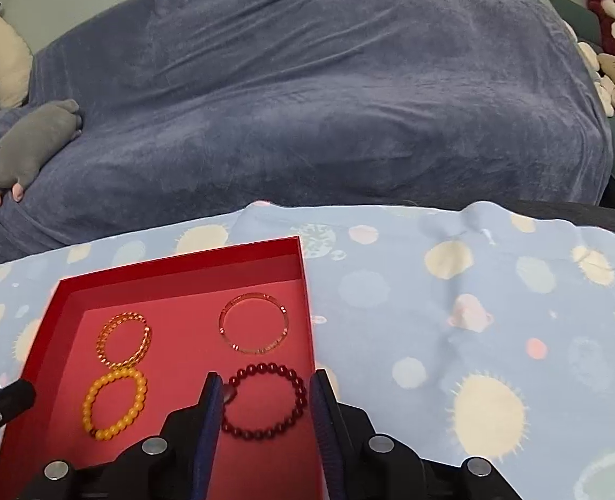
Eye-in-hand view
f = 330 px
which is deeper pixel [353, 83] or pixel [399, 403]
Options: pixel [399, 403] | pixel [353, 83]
pixel [353, 83]
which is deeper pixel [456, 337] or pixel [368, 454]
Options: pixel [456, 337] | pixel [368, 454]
pixel [456, 337]
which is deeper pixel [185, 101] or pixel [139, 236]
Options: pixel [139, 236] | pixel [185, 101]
pixel [185, 101]
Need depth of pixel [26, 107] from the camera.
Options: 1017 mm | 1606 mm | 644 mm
1017 mm
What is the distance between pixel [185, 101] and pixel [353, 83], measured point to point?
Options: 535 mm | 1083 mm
535 mm
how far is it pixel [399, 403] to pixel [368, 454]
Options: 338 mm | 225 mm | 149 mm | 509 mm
149 mm
